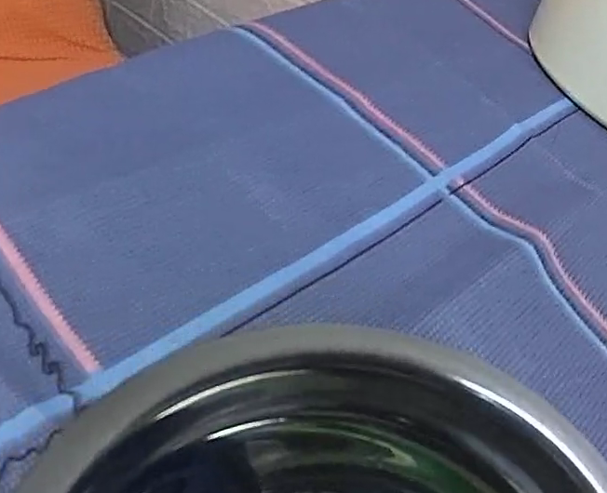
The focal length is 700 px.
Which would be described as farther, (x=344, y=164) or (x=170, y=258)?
(x=344, y=164)

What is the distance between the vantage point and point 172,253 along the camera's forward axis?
0.691 feet

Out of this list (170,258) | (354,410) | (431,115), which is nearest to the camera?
(354,410)

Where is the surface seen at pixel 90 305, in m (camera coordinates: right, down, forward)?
(-0.060, 0.016, 0.190)

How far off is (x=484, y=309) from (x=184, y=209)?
0.10m

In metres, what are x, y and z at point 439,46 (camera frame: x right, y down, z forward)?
(0.072, -0.103, 0.343)

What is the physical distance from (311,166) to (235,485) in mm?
145

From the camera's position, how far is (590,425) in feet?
0.68

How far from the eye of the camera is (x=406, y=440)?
14.4 centimetres

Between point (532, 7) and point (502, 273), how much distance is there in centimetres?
24.9

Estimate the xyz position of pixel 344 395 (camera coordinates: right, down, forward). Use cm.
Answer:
(0.9, 3.0, 13.9)

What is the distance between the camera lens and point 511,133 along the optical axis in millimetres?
305

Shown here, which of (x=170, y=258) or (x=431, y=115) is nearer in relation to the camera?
(x=170, y=258)

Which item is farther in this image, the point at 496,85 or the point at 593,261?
the point at 496,85

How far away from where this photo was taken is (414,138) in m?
0.28

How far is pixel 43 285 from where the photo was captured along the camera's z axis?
0.628 ft

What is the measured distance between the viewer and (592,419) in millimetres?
210

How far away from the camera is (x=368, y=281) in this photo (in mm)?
222

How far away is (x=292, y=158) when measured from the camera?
25.4 centimetres

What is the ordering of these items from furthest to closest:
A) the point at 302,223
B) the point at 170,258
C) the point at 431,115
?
the point at 431,115 → the point at 302,223 → the point at 170,258

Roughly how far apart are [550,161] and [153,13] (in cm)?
65.5

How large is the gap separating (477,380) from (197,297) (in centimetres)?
9.2
